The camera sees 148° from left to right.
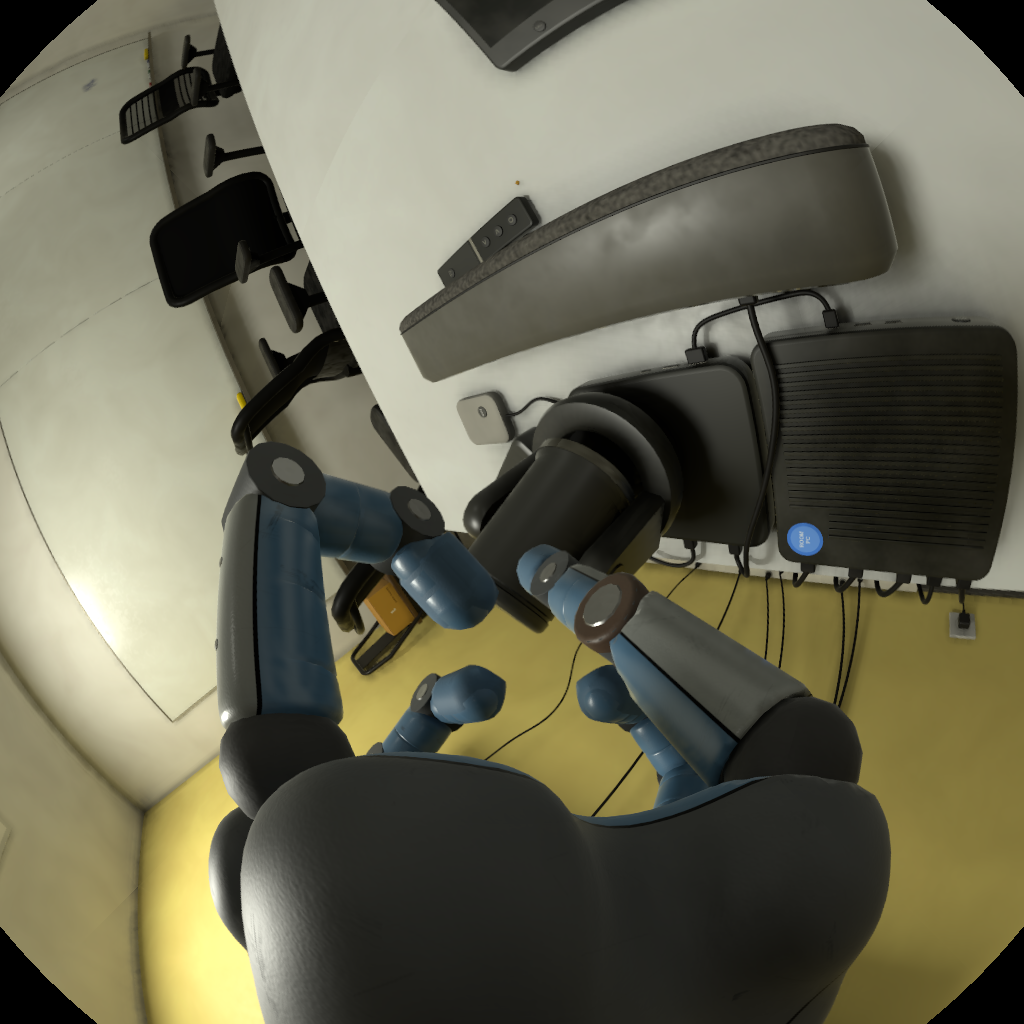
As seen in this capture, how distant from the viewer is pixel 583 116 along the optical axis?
0.201 m

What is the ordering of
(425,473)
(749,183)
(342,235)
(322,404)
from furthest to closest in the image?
(322,404) > (425,473) > (342,235) > (749,183)

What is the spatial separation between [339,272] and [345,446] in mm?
1293

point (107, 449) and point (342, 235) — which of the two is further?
point (107, 449)

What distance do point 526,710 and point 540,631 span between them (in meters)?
0.934

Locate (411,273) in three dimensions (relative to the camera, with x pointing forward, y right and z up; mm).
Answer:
(454, -135, 319)

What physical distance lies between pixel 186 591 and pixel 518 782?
1913mm

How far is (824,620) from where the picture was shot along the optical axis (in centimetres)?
81.4

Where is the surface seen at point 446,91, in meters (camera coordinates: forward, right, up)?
(0.241, -0.068, 0.436)

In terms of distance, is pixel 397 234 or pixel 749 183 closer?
pixel 749 183

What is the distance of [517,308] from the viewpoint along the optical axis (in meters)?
0.258

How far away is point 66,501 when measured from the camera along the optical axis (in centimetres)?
90.5

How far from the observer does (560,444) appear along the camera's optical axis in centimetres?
28.7

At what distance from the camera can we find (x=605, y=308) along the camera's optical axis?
0.700ft

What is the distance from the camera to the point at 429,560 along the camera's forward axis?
0.350ft

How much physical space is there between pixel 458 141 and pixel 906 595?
1.358 m

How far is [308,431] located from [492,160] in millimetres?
1651

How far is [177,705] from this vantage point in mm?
1208

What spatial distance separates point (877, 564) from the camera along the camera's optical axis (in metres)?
0.205

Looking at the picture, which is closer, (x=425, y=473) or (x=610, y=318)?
(x=610, y=318)

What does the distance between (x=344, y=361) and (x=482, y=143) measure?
3.592 ft

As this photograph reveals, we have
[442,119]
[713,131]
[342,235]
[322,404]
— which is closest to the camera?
[713,131]

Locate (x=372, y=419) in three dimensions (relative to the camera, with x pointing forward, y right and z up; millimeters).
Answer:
(903, -337, 224)
